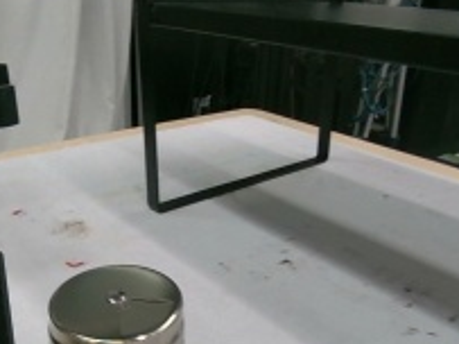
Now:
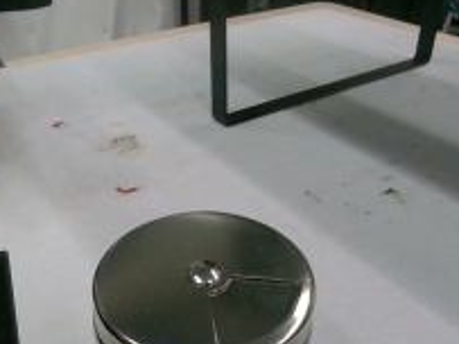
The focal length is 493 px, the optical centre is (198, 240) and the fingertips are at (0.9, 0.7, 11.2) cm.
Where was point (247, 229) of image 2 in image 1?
[147, 273]
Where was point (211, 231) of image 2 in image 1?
[123, 275]
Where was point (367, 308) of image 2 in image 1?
out of view
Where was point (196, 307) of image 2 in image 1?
[111, 315]
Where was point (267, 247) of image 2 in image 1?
[158, 282]
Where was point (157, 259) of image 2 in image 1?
[89, 290]
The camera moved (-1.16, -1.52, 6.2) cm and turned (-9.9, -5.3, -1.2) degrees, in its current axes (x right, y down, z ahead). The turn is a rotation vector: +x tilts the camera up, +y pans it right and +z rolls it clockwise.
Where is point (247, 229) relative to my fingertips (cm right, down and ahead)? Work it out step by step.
In image 1: (147, 273)
Lens distortion: small
Corrected for the turn = (147, 273) rotated by (9.9, 5.3, 1.2) degrees = (193, 187)
Disparity in x = 193 − 247 = -54 px
Pixels from centre = 193 − 198 = -5 px
Depth = (focal length × move right − pixels from centre × move ahead) / disparity = (493 × (-1.16) − (-5) × 6.2) / (-54) = (-571.88 − (-31)) / (-54) = -540.88 / (-54) = 10.0 cm
Right of the camera = (x − centre x) × depth / focal length = (247 − 198) × 10.0 / 493 = 1.0 cm
Down from the camera = (y − centre y) × depth / focal length = (229 − 240) × 10.0 / 493 = -0.2 cm
From the fingertips = (right, down, depth) − fingertips = (1.0, -0.2, 10.0) − (0.9, 0.7, 11.2) = (0.1, -0.9, -1.2) cm
Between the fingers? maybe
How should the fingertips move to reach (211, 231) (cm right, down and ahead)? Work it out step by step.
In image 1: (123, 275)
Lens distortion: small
Corrected for the turn = (123, 275) rotated by (9.9, 5.3, 1.2) degrees = (169, 189)
Disparity in x = 169 − 211 = -42 px
Pixels from centre = 169 − 198 = -29 px
Depth = (focal length × move right − pixels from centre × move ahead) / disparity = (493 × (-1.16) − (-29) × 6.2) / (-42) = (-571.88 − (-179.8)) / (-42) = -392.08 / (-42) = 9.3 cm
Right of the camera = (x − centre x) × depth / focal length = (211 − 198) × 9.3 / 493 = 0.2 cm
Down from the camera = (y − centre y) × depth / focal length = (231 − 240) × 9.3 / 493 = -0.2 cm
From the fingertips = (right, down, depth) − fingertips = (0.2, -0.2, 9.3) − (0.9, 0.7, 11.2) = (-0.7, -0.9, -1.9) cm
Between the fingers? maybe
